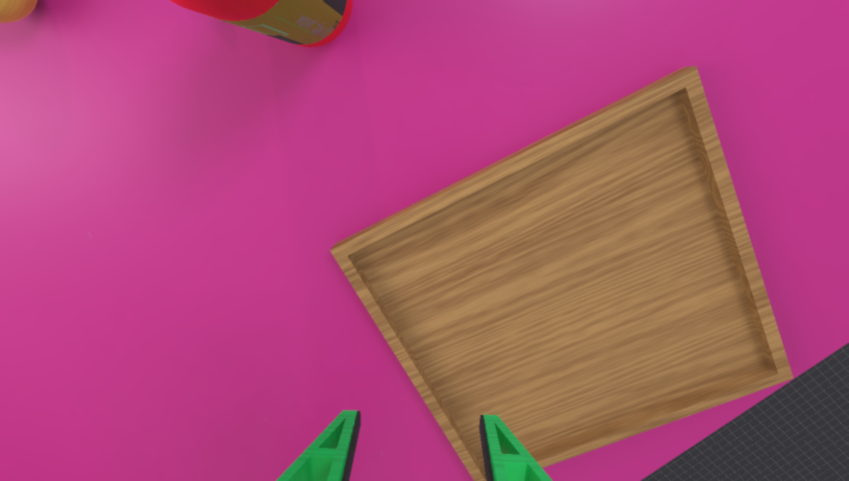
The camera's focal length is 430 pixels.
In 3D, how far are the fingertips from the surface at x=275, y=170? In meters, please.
0.187 m, roughly.

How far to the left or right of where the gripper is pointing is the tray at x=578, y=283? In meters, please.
Approximately 0.097 m to the right.

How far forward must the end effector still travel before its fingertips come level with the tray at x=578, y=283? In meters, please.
Approx. 0.149 m.

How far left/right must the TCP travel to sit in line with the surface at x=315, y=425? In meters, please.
It's 0.082 m to the left.

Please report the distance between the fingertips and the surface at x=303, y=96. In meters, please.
The gap is 0.192 m.

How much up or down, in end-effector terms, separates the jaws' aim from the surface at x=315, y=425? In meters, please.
Looks like 0.145 m down.

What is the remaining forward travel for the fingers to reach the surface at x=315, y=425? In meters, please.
0.156 m from the fingertips.

